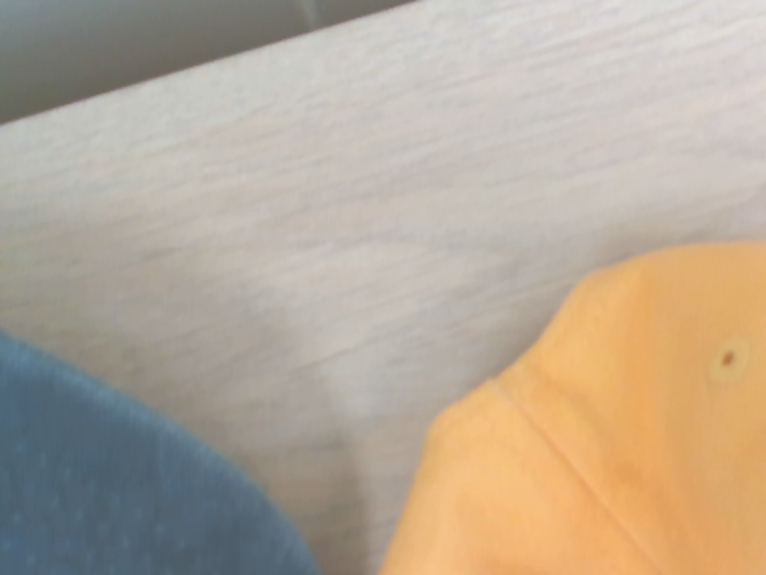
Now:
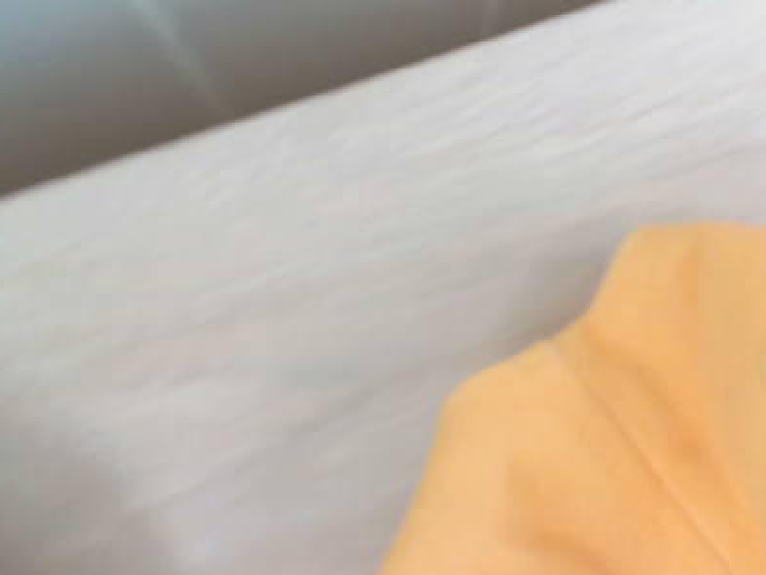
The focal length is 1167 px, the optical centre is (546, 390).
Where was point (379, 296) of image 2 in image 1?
[532, 171]
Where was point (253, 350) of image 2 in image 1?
[416, 218]
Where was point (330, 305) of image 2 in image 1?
[488, 179]
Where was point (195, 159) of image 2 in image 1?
[369, 37]
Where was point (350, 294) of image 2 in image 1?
[506, 169]
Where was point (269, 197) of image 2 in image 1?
[435, 75]
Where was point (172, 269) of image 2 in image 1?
[345, 139]
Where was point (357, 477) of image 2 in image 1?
[508, 340]
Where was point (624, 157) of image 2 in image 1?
[765, 47]
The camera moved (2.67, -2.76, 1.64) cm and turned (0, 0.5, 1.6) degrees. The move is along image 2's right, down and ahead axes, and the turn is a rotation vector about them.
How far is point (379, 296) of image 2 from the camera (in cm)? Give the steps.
Match in image 1: (532, 171)
Lens distortion: small
With the camera's turn undone = (532, 171) rotated by (0, -0.5, -1.6) degrees = (516, 172)
Disparity in x = 516 − 379 = 137 px
Pixels from centre = 516 − 546 = -30 px
Depth = (focal length × move right − pixels from centre × move ahead) / disparity = (1167 × 2.67 − (-30) × 1.64) / 137 = (3115.89 − (-49.2)) / 137 = 3165.09 / 137 = 23.1 cm
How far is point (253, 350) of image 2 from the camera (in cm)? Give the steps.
Match in image 1: (416, 218)
Lens distortion: small
With the camera's turn undone = (416, 218) rotated by (0, -0.5, -1.6) degrees = (401, 222)
Disparity in x = 401 − 253 = 148 px
Pixels from centre = 401 − 546 = -145 px
Depth = (focal length × move right − pixels from centre × move ahead) / disparity = (1167 × 2.67 − (-145) × 1.64) / 148 = (3115.89 − (-237.8)) / 148 = 3353.69 / 148 = 22.7 cm
